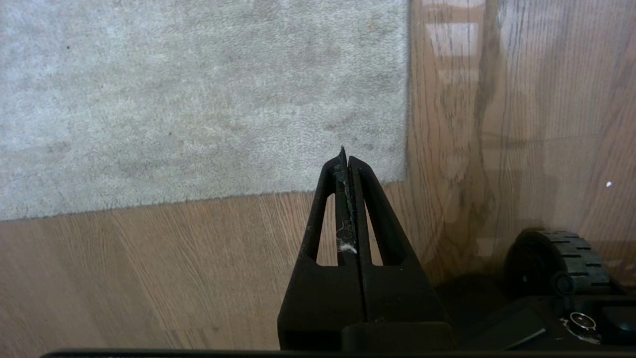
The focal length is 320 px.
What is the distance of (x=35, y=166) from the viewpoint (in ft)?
1.651

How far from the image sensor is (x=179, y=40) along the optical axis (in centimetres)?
40.7

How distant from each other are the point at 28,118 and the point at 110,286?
330mm

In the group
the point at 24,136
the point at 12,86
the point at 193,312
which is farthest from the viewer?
the point at 193,312

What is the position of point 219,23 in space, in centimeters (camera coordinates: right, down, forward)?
(-12.3, -20.4, 39.8)

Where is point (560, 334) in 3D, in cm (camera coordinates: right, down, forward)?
(24.5, 14.9, 31.9)

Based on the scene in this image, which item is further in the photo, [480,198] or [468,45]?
[480,198]

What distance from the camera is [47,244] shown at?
580mm

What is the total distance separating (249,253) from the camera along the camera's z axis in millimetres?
555

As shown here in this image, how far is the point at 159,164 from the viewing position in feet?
1.580

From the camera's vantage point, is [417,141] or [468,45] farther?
[417,141]

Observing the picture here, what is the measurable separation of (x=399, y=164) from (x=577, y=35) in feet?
0.897

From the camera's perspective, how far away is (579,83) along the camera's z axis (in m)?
0.424

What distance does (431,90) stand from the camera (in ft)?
1.428

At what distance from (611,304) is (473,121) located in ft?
0.872

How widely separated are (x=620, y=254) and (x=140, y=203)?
2.645ft

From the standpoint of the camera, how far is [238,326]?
2.082 ft

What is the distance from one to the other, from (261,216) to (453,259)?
337 mm

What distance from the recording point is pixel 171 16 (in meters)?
0.396

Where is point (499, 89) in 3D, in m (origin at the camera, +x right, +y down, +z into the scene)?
(0.248, -0.132, 0.431)

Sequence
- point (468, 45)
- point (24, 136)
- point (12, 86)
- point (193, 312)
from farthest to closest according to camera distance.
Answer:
1. point (193, 312)
2. point (24, 136)
3. point (12, 86)
4. point (468, 45)

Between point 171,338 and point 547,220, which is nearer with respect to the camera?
point 547,220

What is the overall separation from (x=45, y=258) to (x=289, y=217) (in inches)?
18.75
